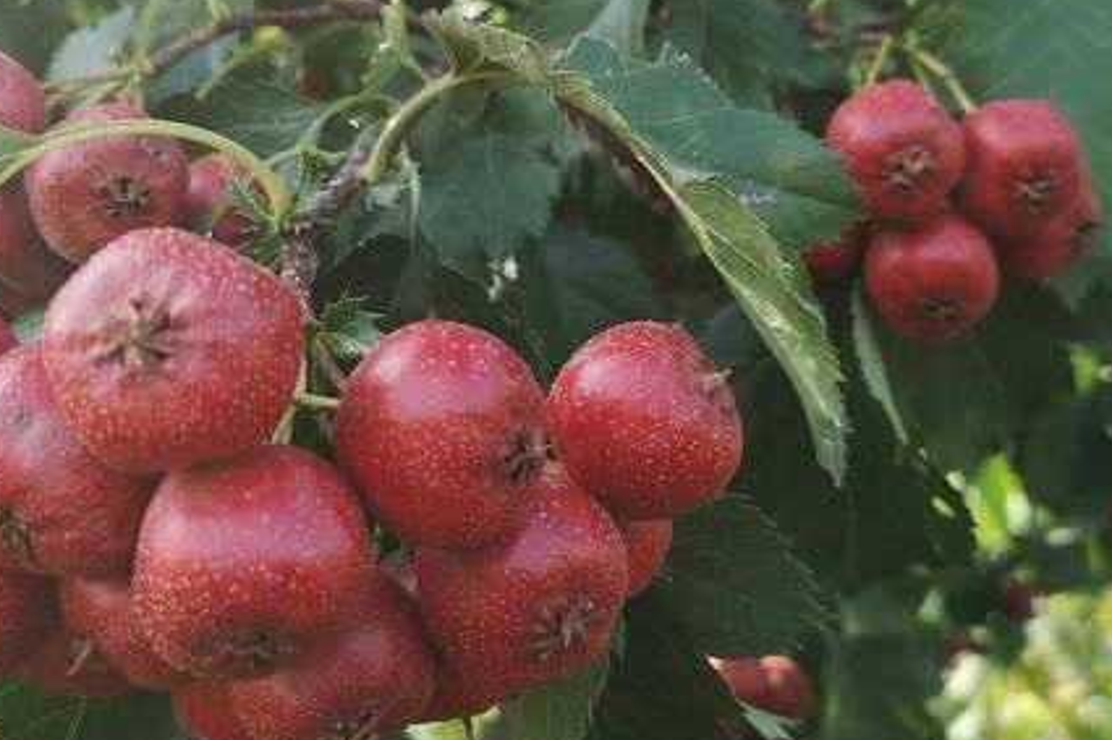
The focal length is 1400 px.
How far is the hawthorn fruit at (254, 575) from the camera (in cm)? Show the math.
Endpoints: (134, 561), (374, 561)
Real size: about 2.2 cm
Size in pixels = 374 - 134 = 240 px
Distance = focal length * real size / size in pixels = 1400 * 2.2 / 240 = 12.8 cm
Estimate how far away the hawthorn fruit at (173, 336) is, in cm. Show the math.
Endpoints: (39, 349), (304, 349)
Real size: about 2.5 cm
Size in pixels = 304 - 39 = 265 px
Distance = focal length * real size / size in pixels = 1400 * 2.5 / 265 = 13.2 cm
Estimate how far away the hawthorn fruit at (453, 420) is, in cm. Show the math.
Endpoints: (440, 320), (440, 549)
Real size: about 2.3 cm
Size in pixels = 549 - 320 = 229 px
Distance = focal length * real size / size in pixels = 1400 * 2.3 / 229 = 14.1 cm
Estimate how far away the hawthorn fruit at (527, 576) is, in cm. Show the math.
Endpoints: (437, 650), (617, 525)
Real size: about 2.2 cm
Size in pixels = sqrt((617 - 437)^2 + (650 - 525)^2) = 219 px
Distance = focal length * real size / size in pixels = 1400 * 2.2 / 219 = 14.1 cm
